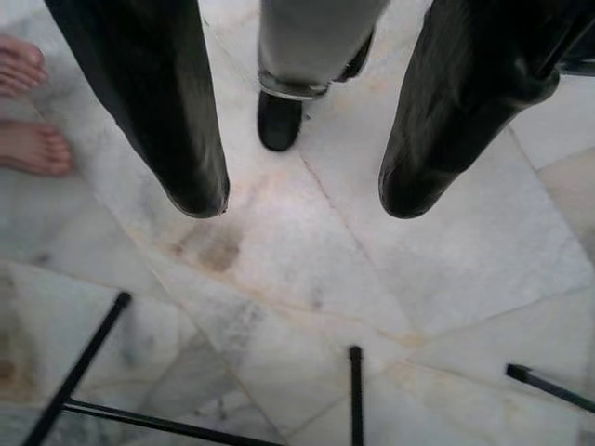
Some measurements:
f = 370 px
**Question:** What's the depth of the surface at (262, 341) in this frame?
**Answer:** approximately 65.3 centimeters

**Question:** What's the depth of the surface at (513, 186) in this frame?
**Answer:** approximately 63.0 centimeters

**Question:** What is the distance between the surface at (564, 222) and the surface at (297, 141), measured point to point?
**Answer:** approximately 48.1 centimeters

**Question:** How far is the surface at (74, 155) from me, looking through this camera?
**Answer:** approximately 61.8 centimeters

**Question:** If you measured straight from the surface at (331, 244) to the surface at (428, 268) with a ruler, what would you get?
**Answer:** approximately 17.3 centimeters

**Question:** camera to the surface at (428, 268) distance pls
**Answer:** approximately 64.4 centimeters

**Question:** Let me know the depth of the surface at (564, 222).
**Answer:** approximately 63.9 centimeters

